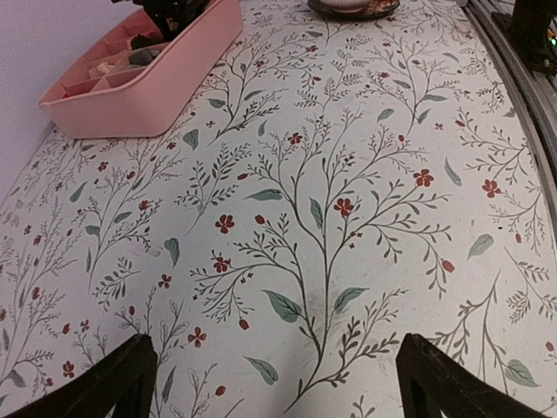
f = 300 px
range to the point at [483, 292]: 7 inches
further back: the point at [374, 284] or the point at [382, 91]: the point at [382, 91]
farther one between the point at [443, 229] and the point at [452, 117]: the point at [452, 117]
the point at [137, 119] distance to camera: 12 inches
